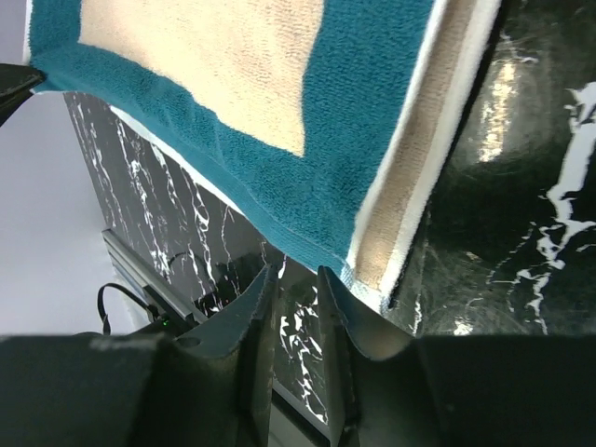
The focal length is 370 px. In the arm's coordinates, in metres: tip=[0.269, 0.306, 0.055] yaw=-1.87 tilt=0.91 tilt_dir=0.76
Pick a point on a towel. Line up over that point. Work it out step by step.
Towel: pixel (313, 109)
Where the gripper would land: (349, 248)
Error right in the picture ~ -0.022 m
Error up in the picture ~ 0.059 m
Picture right, in the arm's axes = (cos(yaw), sin(yaw)) = (cos(-1.87), sin(-1.87)) = (-0.295, -0.956)
Picture up, in the arm's axes = (-sin(yaw), cos(yaw)) = (0.956, -0.295)
Move = error right * picture right + error up * picture up = -0.022 * (-0.295, -0.956) + 0.059 * (0.956, -0.295) = (0.063, 0.004) m
New position = tip + move = (0.269, 0.306) + (0.063, 0.004) = (0.332, 0.310) m
Distance to move = sqrt(0.063**2 + 0.004**2) = 0.063 m
Lined up before the move (within 0.02 m)? 0.063 >= 0.02, so no
